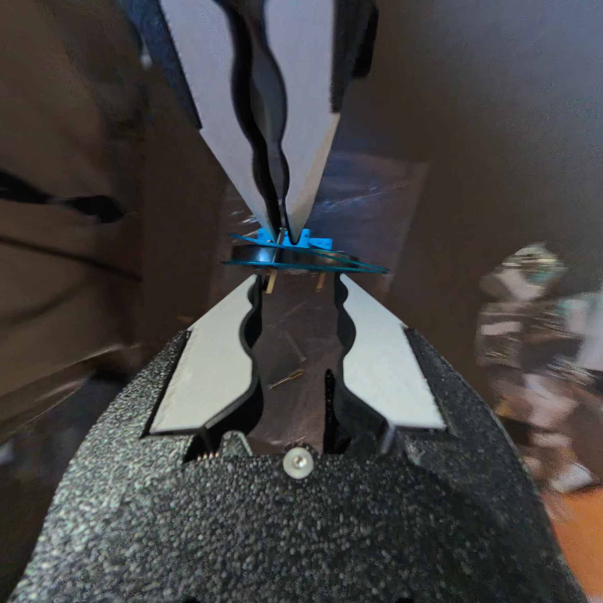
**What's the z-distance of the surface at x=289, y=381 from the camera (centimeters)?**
27.6 centimeters

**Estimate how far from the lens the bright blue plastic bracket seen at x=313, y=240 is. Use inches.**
6.9 inches

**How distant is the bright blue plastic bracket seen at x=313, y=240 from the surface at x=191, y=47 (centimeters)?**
10.8 centimeters

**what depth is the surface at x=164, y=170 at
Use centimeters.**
24.9 centimeters

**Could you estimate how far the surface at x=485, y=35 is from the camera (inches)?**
7.7 inches

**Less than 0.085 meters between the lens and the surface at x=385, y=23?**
No

